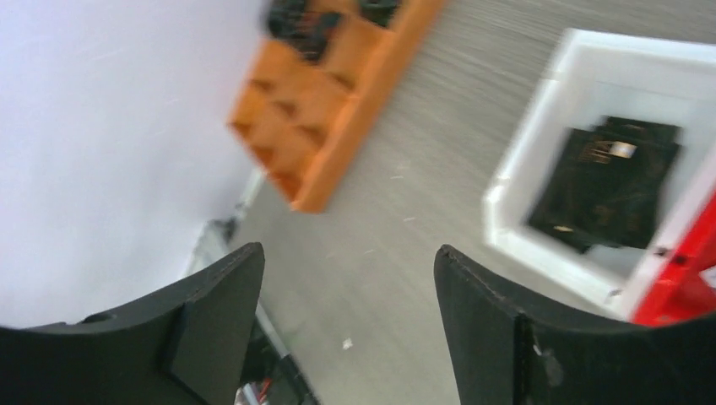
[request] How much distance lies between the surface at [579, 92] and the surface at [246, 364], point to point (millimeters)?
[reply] 537 mm
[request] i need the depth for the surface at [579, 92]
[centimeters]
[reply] 30.7 cm
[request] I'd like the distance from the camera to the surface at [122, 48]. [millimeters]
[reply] 493 mm
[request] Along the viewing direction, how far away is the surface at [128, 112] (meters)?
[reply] 0.546 m
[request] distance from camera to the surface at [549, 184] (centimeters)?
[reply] 32.9 cm
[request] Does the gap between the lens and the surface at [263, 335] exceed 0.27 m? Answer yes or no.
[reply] yes
